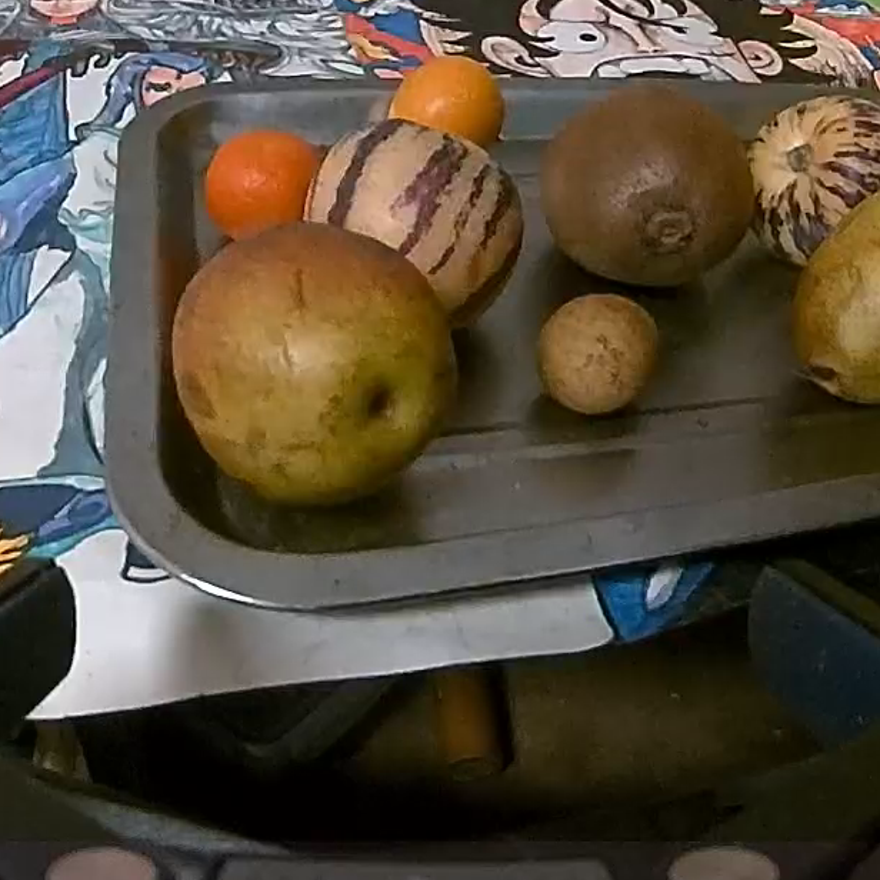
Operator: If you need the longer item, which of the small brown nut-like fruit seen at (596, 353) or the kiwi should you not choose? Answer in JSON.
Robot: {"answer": "the small brown nut-like fruit"}
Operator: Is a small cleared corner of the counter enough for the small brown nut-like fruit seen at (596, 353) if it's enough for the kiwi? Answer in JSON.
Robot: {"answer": "yes"}
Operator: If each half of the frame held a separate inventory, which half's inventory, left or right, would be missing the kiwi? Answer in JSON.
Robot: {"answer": "left"}
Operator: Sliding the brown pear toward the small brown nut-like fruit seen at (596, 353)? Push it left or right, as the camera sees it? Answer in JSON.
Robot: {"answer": "right"}
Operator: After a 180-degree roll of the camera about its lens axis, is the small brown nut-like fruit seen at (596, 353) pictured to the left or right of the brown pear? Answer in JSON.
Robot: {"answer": "left"}
